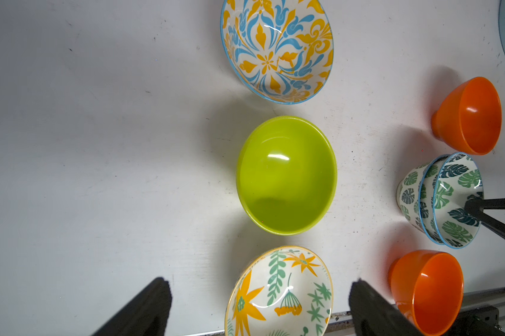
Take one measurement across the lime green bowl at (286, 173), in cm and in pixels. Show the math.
Physical span ≈ 11.1 cm
Edges: (286, 116), (286, 234)
Span in pixels = 234 - 116 = 118 px
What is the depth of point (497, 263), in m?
0.43
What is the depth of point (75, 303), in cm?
19.2
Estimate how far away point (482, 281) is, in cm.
41.4
